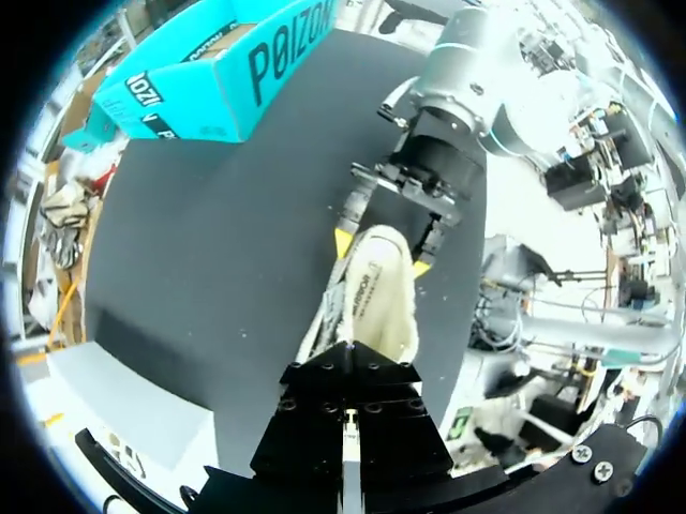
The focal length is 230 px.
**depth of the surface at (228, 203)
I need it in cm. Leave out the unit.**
25.5

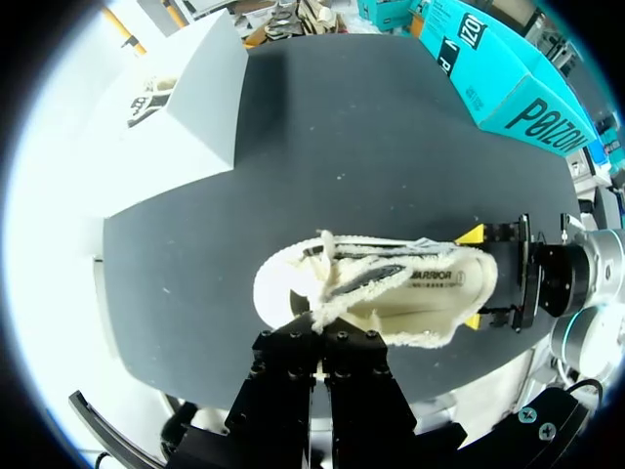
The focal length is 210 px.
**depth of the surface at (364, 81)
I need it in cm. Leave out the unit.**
25.0

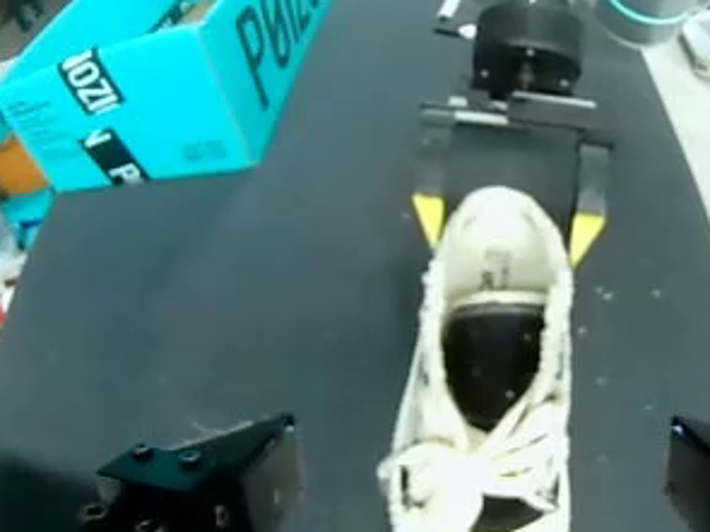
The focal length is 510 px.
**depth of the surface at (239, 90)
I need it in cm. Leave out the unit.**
42.6

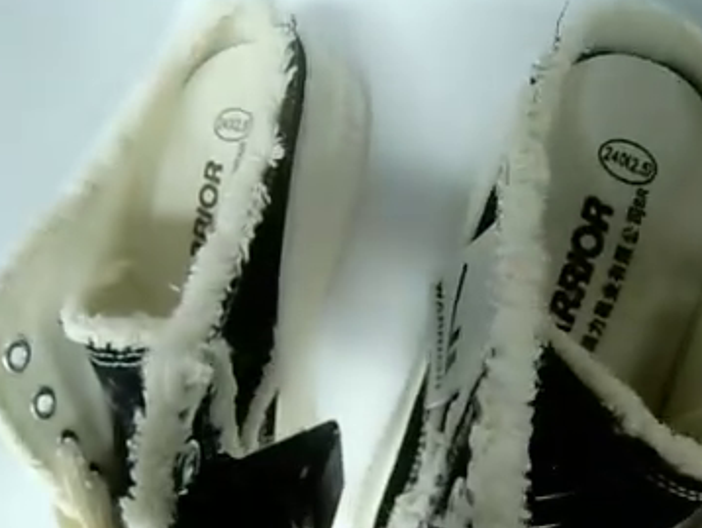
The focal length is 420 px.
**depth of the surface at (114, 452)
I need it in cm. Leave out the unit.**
12.7

